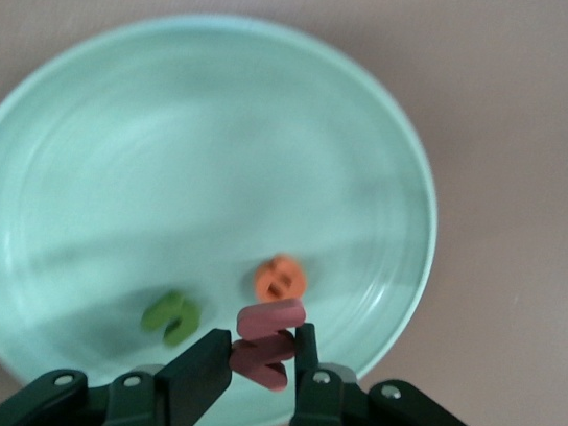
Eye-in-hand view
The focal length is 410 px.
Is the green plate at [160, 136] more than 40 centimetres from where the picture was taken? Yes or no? no
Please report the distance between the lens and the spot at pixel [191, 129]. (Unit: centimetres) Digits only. 17.4
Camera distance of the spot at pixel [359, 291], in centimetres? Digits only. 21.2
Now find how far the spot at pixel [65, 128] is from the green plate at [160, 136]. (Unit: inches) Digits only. 1.4
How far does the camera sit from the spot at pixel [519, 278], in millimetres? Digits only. 241
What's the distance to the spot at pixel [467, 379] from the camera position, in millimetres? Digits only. 265
